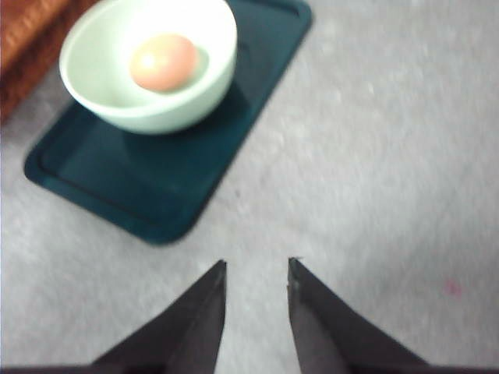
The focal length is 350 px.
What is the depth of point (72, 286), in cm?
25.3
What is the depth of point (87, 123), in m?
0.31
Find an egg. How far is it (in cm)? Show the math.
Location: (164, 62)
Opposite edges: (130, 62), (196, 62)
Apparent span = 196 - 130 = 66 px
Physical span ≈ 5.4 cm
Distance from the camera = focal length * physical span / apparent span = 350 * 5.4 / 66 = 28.6 cm
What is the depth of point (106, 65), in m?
0.29
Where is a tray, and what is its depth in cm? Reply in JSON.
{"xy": [151, 185], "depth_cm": 27.8}
